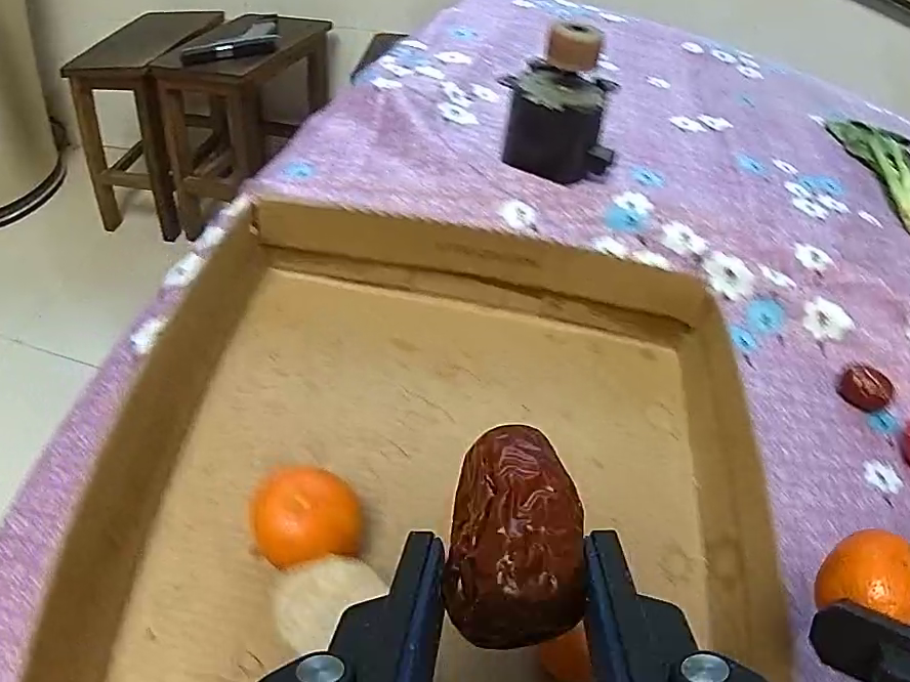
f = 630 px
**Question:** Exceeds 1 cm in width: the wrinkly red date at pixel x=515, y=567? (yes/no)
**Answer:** Yes

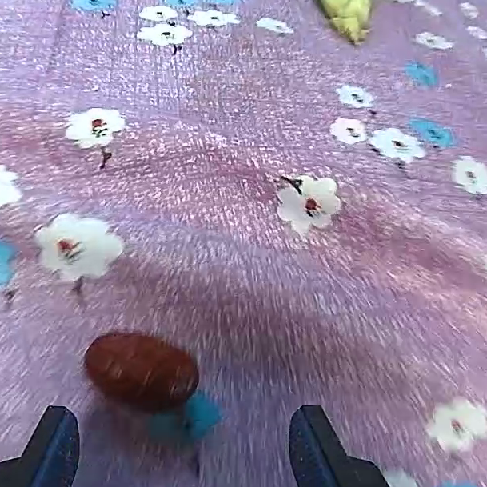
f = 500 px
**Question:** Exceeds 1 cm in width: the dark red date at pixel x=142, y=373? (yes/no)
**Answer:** Yes

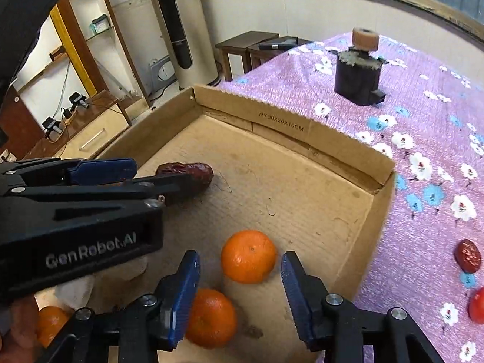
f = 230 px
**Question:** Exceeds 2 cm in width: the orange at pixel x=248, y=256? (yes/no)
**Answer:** Yes

